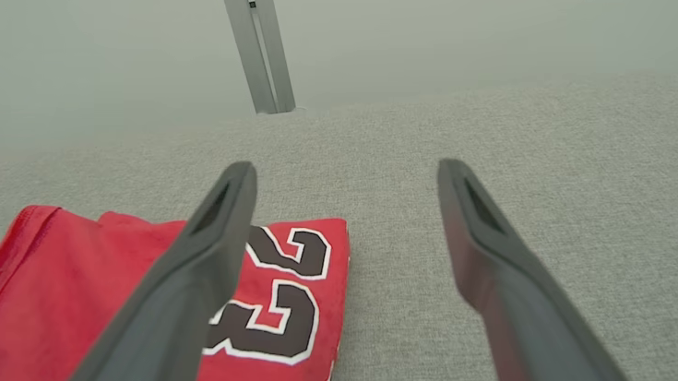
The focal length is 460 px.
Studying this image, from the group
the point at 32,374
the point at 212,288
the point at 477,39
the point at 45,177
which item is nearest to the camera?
the point at 212,288

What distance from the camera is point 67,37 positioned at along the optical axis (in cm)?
77.1

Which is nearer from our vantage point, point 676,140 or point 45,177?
point 676,140

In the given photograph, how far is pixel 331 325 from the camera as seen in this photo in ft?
0.73

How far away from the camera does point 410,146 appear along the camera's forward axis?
0.39 m

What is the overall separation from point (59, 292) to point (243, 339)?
109mm

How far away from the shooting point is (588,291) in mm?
249

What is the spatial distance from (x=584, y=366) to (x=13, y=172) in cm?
56.6

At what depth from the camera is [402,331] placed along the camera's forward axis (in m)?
0.24

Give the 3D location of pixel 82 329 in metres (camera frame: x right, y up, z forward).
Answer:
(-0.122, -0.066, 0.221)

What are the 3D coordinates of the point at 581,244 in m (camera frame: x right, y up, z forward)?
(0.142, -0.031, 0.273)

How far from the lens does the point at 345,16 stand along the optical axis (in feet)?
2.38

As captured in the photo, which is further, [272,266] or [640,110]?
[640,110]

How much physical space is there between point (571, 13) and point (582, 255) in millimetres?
584

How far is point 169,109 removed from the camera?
2.764 ft

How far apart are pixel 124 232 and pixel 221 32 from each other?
0.56 meters

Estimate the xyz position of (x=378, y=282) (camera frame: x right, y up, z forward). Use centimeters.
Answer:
(2.3, -5.2, 27.1)

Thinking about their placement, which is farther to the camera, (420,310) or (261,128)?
(261,128)

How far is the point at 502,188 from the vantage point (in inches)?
12.70

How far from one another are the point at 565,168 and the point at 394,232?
13.9 cm

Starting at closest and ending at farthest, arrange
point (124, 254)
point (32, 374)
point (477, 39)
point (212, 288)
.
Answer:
point (212, 288), point (32, 374), point (124, 254), point (477, 39)

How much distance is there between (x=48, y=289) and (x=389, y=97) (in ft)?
2.12

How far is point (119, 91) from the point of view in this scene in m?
0.83
